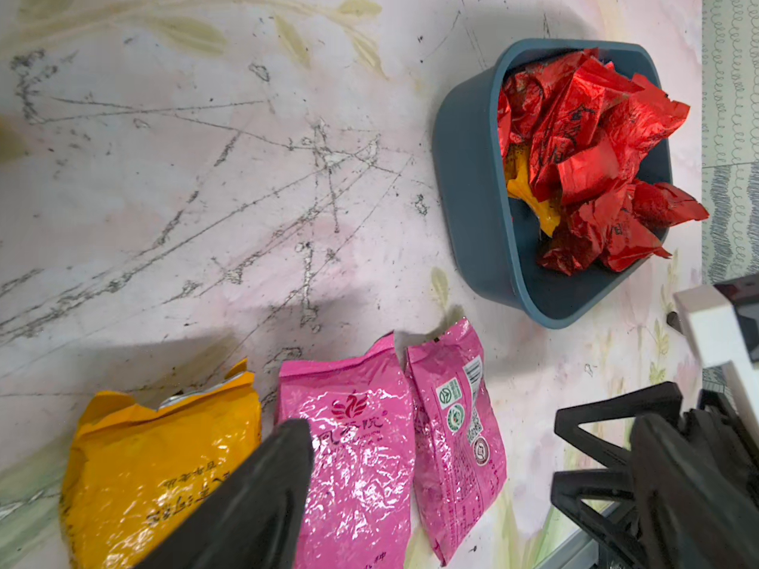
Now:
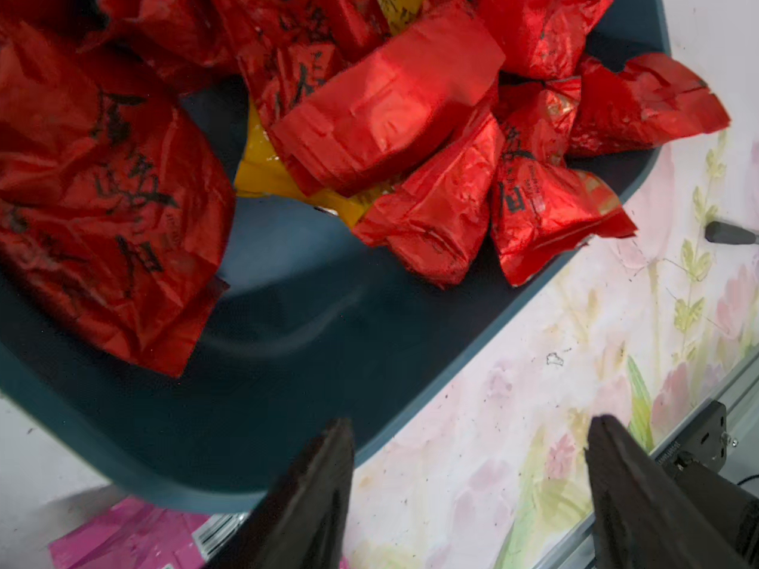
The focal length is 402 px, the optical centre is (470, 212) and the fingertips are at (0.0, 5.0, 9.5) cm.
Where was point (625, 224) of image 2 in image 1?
[664, 254]
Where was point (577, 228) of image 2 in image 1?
[642, 251]
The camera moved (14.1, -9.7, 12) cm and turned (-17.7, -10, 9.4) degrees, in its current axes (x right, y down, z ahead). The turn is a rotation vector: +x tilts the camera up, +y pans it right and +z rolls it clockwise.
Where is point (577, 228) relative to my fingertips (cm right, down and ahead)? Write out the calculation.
In image 1: (642, 251)
Lens distortion: small
Without the rotation = (642, 251) rotated by (17.7, 10, -9.4) degrees = (734, 84)
Parallax in x = 734 − 577 = 157 px
Pixels from centre = 734 − 470 = 264 px
Depth = (focal length × move right − pixels from centre × move ahead) ÷ parallax = (402 × 14.1 − 264 × 12) ÷ 157 = (5668.2 − 3168) ÷ 157 = 2500.2 ÷ 157 = 15.9 cm
Right of the camera = (x − centre x) × depth ÷ focal length = (577 − 470) × 15.9 ÷ 402 = 4.2 cm
Down from the camera = (y − centre y) × depth ÷ focal length = (228 − 212) × 15.9 ÷ 402 = 0.6 cm
From the fingertips = (right, down, depth) − fingertips = (4.2, 0.6, 15.9) − (0.0, 5.0, 9.5) = (4.2, -4.4, 6.4) cm
If I closed now, would that point be between the fingertips? no
